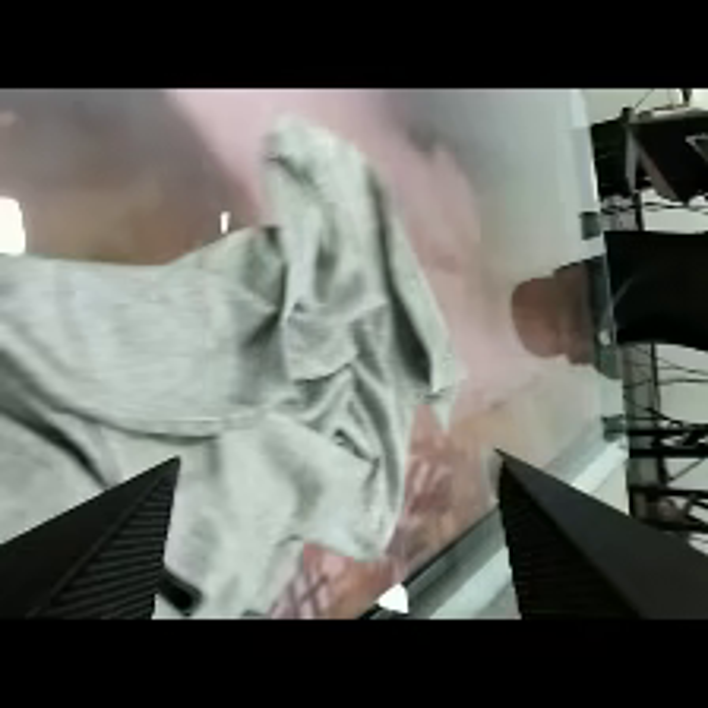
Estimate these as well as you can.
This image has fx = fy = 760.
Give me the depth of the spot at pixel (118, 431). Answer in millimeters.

about 382 mm

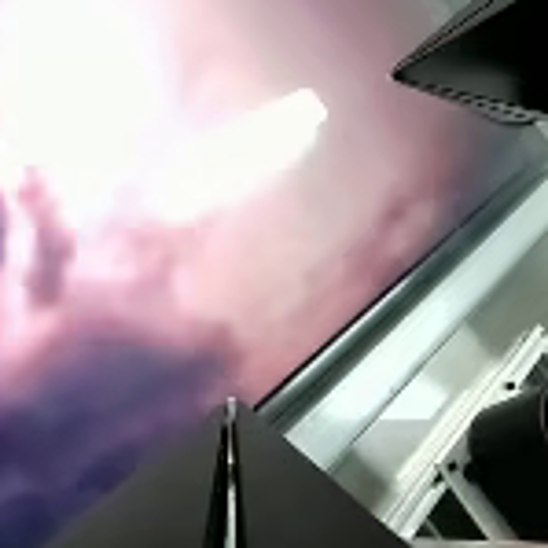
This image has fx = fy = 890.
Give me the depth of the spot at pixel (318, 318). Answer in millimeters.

about 709 mm

